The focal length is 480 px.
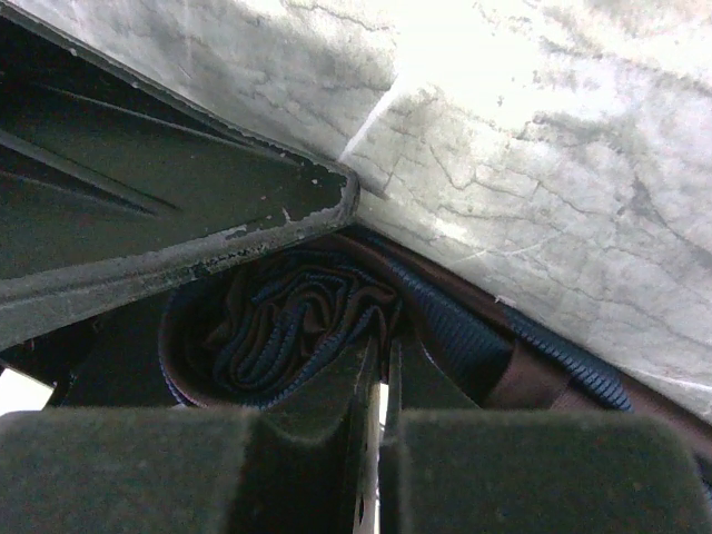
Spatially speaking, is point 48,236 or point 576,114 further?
point 48,236

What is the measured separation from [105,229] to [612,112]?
87mm

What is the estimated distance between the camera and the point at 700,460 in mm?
99

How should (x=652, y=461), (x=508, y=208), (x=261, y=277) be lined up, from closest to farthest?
(x=652, y=461) < (x=508, y=208) < (x=261, y=277)

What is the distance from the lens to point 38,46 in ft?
0.33

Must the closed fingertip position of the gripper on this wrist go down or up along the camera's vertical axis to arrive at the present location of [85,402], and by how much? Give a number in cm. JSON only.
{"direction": "down", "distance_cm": 2.4}

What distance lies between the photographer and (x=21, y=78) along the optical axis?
0.11 metres

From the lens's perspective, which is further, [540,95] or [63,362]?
[63,362]

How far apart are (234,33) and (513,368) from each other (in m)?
0.09

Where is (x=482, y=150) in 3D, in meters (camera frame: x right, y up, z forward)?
(0.021, 0.019, 0.077)

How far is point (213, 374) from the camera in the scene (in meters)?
0.15

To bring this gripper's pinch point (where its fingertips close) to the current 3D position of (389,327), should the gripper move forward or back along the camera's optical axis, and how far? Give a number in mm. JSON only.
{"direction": "back", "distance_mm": 20}

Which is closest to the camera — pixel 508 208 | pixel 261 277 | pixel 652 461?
pixel 652 461

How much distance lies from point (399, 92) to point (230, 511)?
66 millimetres

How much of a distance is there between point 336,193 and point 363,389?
4.1 centimetres

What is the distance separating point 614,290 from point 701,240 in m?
0.02

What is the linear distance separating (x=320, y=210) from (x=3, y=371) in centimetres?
11.2

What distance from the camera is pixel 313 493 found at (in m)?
0.05

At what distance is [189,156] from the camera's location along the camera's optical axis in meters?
0.10

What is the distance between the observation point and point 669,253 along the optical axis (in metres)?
0.07

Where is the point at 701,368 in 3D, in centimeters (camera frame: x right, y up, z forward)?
(6.5, -1.9, 8.4)

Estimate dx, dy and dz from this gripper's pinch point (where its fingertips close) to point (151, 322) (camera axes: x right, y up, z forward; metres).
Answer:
(-0.078, 0.000, 0.019)

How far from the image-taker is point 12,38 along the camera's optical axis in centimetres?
9.9

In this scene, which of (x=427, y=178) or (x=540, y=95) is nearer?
(x=540, y=95)

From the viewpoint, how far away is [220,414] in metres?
0.04

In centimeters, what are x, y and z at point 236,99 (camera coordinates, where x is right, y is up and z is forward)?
(-2.7, 3.9, 11.4)

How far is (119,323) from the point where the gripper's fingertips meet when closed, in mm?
90
